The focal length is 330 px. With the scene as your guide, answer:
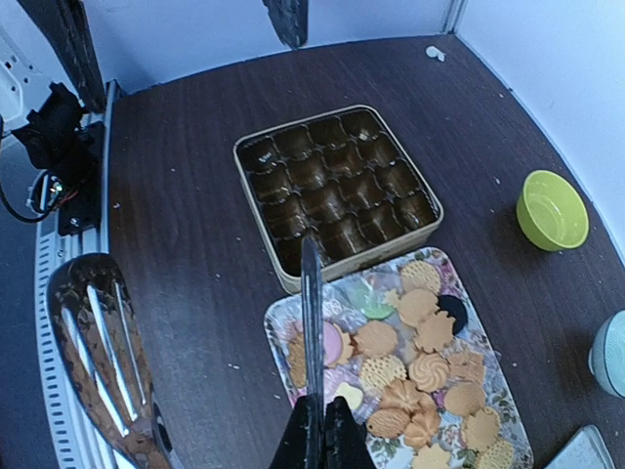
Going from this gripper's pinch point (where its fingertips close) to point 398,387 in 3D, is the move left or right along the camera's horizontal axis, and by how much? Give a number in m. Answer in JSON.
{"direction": "right", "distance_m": 0.075}

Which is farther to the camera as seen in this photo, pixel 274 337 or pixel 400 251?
pixel 400 251

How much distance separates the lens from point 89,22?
378 mm

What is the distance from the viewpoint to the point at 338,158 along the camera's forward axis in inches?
15.05

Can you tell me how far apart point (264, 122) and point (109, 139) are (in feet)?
0.823

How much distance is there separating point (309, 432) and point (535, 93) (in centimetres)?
66.6

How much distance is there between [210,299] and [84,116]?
1.309 ft

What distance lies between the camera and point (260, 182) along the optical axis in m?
0.349

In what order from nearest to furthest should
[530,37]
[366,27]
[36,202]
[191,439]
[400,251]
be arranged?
[191,439], [400,251], [36,202], [530,37], [366,27]

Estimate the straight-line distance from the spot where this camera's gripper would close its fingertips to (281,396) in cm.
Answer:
23.5

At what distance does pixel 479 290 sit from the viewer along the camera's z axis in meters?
0.352

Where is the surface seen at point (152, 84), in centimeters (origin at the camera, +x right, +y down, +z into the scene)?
(-31.6, -28.4, 54.0)

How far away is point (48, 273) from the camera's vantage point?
33.5 cm

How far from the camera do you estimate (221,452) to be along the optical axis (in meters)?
0.269

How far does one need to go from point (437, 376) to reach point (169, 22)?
2.085 feet

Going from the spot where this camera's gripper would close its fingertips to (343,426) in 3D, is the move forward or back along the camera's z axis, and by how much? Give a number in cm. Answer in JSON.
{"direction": "back", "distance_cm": 2.0}

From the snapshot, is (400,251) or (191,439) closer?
(191,439)

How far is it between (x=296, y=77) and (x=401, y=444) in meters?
0.523

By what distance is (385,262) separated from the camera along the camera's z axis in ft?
1.171

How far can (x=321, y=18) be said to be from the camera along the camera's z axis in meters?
0.542

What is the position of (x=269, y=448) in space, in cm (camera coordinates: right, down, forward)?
(-4.7, 21.1, 27.4)

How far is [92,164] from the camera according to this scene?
392mm

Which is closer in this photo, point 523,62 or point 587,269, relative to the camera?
point 587,269

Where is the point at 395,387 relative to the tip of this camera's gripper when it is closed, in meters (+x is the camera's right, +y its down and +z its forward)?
(0.071, 0.092, 0.191)

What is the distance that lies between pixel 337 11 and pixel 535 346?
64.2 cm

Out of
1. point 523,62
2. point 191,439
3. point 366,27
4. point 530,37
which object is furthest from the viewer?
point 366,27

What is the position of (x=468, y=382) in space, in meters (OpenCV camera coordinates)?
(0.151, 0.150, 0.284)
